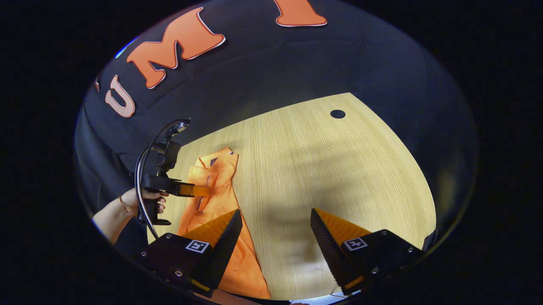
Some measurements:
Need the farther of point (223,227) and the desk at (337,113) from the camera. the desk at (337,113)
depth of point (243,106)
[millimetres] 510 mm
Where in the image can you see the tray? The camera can't see the tray from here.
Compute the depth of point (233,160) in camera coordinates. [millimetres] 423 mm
